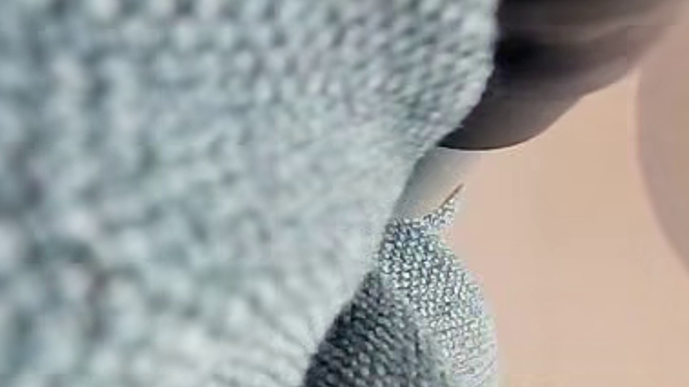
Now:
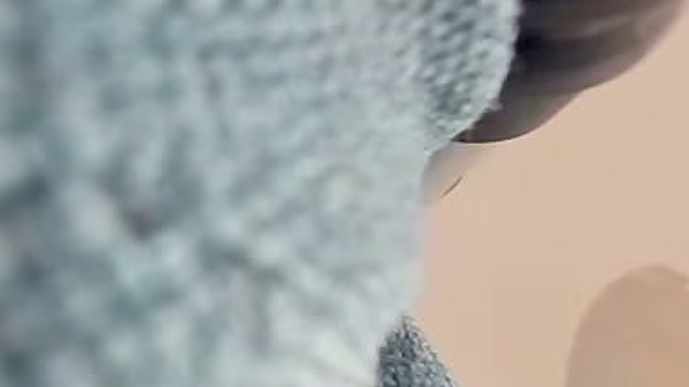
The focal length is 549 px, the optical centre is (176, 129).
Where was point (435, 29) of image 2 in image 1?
moved
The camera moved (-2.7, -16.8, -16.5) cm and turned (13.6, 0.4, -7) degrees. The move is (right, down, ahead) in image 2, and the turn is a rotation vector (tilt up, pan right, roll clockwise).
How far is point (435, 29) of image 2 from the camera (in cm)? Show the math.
Same point in image 1: it moved, so can't triangulate
Depth by eye ≈ 6.1 cm
